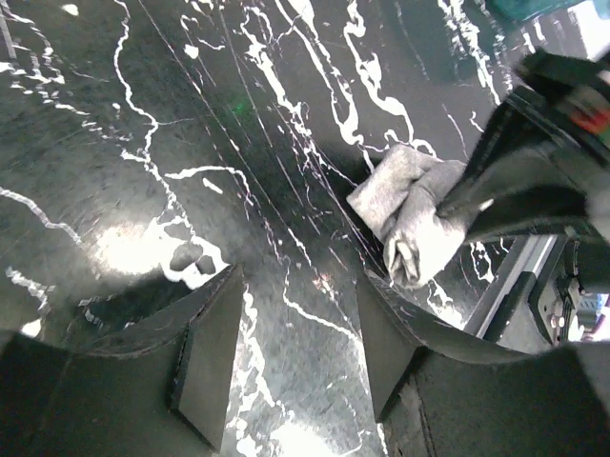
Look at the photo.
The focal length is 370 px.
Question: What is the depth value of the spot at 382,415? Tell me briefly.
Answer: Relative to the camera, the spot at 382,415 sits at a depth of 10.1 cm.

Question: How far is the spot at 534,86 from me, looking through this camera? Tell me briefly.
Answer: The range from the camera to the spot at 534,86 is 18.3 cm.

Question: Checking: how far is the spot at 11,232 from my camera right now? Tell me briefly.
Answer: In this image, the depth of the spot at 11,232 is roughly 13.3 cm.

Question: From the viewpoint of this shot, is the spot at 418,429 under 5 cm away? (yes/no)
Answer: No

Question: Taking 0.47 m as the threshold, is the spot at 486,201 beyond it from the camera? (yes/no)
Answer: No

